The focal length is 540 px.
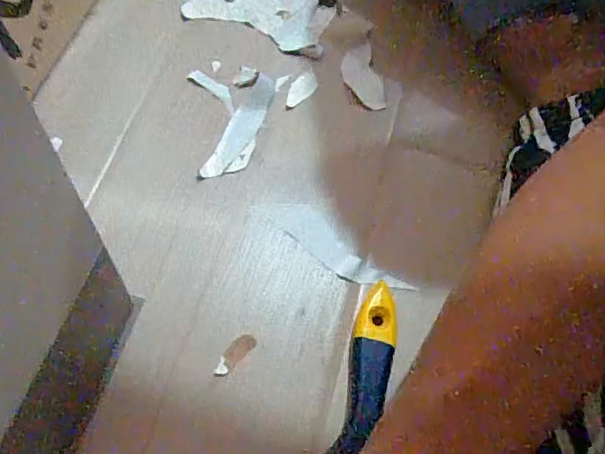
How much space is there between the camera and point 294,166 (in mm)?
425

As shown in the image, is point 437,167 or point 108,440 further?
point 437,167

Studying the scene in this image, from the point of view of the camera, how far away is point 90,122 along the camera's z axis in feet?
1.35

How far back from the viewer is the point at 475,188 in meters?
0.42

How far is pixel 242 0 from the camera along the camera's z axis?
0.48 meters

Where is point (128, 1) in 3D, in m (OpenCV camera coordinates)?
(-0.149, -0.193, 0.451)

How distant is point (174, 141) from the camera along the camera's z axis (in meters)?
0.42

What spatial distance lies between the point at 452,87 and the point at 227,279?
0.24 metres

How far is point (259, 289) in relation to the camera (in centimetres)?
37.4

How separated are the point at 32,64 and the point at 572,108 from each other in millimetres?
402

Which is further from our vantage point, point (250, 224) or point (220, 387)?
point (250, 224)

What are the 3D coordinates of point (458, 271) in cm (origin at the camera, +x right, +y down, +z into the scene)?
(10.9, 3.1, 38.4)

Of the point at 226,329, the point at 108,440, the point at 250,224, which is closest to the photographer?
the point at 108,440

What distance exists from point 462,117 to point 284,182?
15.4 cm

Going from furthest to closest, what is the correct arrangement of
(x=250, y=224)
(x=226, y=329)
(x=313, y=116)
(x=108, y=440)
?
(x=313, y=116) → (x=250, y=224) → (x=226, y=329) → (x=108, y=440)

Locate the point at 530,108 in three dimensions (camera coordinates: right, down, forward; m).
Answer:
(0.173, -0.090, 0.422)

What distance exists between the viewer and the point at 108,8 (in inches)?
17.35

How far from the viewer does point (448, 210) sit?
0.41 m

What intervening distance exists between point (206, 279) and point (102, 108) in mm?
163

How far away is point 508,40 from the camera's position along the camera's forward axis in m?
0.42

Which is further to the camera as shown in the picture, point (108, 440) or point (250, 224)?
point (250, 224)

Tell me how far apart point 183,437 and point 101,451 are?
0.161 feet

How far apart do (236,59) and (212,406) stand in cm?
27.8
